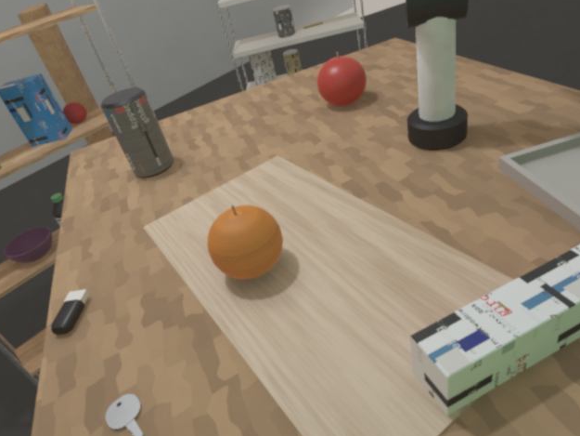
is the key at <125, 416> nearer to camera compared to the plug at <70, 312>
yep
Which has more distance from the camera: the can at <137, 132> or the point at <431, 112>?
the can at <137, 132>
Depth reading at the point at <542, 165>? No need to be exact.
47 cm
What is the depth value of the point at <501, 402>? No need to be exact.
29 cm
